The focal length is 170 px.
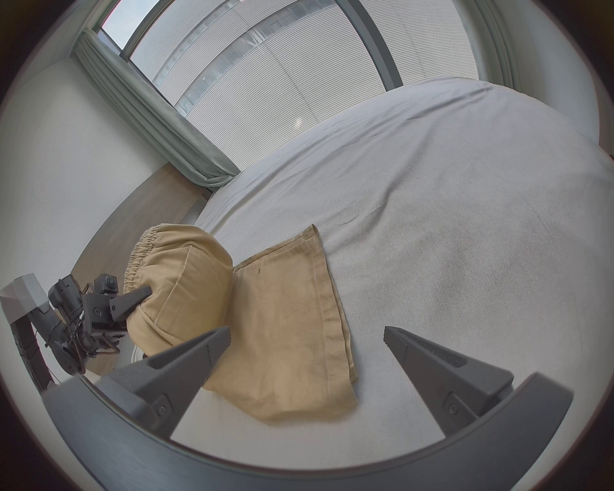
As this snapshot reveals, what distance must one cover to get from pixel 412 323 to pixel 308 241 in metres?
0.19

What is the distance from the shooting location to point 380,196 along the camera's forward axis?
0.25 metres

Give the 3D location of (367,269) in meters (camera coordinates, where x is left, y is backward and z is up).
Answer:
(-0.077, -0.199, -0.029)

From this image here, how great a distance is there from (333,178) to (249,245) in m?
0.26

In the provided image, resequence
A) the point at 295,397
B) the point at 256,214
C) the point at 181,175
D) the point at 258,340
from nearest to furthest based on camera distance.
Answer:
the point at 295,397, the point at 258,340, the point at 256,214, the point at 181,175

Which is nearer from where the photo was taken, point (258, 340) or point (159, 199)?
point (258, 340)

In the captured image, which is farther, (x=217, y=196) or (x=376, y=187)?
(x=217, y=196)

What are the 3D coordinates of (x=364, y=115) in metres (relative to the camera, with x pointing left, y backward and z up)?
(-0.245, -0.571, 0.552)

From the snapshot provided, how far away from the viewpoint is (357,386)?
12.9cm

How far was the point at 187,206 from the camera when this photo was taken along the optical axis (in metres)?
1.07

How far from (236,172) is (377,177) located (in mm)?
1277

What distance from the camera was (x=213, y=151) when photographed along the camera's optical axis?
1.06 meters

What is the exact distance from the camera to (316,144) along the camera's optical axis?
0.60 m

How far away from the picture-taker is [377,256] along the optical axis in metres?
0.20

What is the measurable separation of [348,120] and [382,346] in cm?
83.2

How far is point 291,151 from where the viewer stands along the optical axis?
0.74 meters

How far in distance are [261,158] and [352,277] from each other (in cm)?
116.9

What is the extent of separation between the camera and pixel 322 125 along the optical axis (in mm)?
798

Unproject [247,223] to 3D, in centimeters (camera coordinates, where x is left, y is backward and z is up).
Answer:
(18.1, -48.8, 6.8)

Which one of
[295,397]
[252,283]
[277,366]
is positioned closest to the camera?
[295,397]

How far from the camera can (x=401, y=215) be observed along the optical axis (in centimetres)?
21.1

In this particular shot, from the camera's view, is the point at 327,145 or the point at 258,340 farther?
the point at 327,145

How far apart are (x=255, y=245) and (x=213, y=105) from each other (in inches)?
48.56
